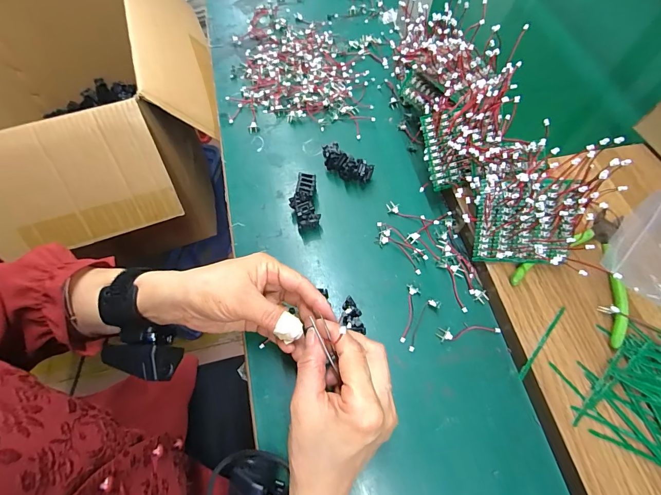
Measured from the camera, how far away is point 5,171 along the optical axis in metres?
0.46

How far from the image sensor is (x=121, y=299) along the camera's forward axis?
28.9 cm

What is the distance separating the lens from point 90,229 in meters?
0.51

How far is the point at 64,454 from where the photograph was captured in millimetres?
208

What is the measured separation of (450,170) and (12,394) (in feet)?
1.32

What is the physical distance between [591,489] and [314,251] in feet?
1.03

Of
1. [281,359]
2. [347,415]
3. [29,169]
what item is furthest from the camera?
[29,169]

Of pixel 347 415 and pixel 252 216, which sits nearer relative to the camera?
pixel 347 415

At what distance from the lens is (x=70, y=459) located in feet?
0.69

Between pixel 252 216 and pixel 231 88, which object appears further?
pixel 231 88

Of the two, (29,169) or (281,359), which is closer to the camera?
(281,359)

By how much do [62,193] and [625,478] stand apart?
0.70 m

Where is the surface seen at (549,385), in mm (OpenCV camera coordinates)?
(192, 122, 304)

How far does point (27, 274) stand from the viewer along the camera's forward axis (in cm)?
29.4

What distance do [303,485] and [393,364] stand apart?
0.14 meters

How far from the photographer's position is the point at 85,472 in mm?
214

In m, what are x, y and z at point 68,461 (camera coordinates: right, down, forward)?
(-0.157, 0.128, 0.207)

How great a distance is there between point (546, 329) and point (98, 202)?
0.59 m

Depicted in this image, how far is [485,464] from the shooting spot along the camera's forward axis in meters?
0.30

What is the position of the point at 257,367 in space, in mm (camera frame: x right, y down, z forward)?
(-72, 118, 340)

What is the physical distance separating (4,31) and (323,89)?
800mm

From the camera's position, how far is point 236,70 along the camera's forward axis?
52.1cm

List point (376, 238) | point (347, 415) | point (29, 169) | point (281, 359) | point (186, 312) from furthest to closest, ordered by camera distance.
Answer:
point (29, 169) > point (376, 238) > point (281, 359) > point (186, 312) > point (347, 415)
